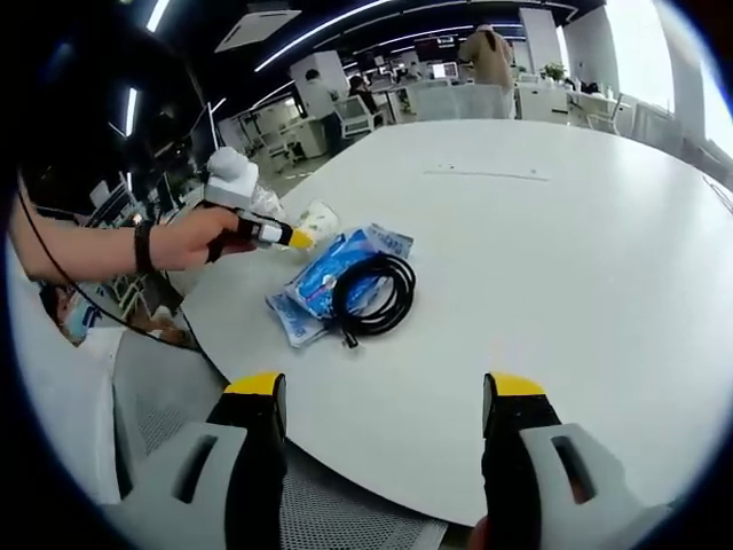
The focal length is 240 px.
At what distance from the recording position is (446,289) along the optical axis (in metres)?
0.29

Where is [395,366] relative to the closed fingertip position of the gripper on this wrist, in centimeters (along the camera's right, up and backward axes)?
(0.8, -4.7, -11.1)

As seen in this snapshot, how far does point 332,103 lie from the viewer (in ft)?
9.34

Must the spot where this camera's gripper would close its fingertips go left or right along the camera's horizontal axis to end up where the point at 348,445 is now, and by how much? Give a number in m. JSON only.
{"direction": "left", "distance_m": 0.039}

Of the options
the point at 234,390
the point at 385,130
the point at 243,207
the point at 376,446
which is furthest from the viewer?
the point at 385,130

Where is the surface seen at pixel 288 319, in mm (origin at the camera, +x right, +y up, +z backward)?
(-119, -68, -302)

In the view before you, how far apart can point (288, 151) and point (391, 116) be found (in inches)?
87.58

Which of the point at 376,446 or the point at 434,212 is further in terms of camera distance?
the point at 434,212

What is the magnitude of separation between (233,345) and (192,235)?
0.617ft

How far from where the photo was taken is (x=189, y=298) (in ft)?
1.55

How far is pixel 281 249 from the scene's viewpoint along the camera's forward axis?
0.48 metres

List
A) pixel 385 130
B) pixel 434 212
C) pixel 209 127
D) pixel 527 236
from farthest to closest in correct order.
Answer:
1. pixel 385 130
2. pixel 209 127
3. pixel 434 212
4. pixel 527 236

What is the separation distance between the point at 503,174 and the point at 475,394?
45.4 centimetres

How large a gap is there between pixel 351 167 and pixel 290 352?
0.62m

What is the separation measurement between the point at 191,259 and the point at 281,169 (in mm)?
4908

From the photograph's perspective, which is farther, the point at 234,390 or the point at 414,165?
the point at 414,165

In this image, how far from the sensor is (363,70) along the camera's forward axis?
283.0cm

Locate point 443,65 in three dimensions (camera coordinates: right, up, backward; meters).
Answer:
(0.923, 2.809, -2.383)

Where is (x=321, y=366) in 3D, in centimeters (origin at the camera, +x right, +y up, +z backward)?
(-6.5, -11.5, -26.2)

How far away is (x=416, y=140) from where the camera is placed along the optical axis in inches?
30.50

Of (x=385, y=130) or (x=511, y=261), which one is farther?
(x=385, y=130)

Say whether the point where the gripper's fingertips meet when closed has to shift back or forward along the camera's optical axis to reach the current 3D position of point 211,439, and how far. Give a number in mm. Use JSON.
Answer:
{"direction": "back", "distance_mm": 79}

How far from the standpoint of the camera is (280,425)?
77mm

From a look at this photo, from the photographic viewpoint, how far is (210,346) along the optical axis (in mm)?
335

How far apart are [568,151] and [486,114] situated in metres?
0.62

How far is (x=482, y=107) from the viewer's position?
911mm

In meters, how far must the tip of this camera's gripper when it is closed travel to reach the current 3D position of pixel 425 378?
0.11
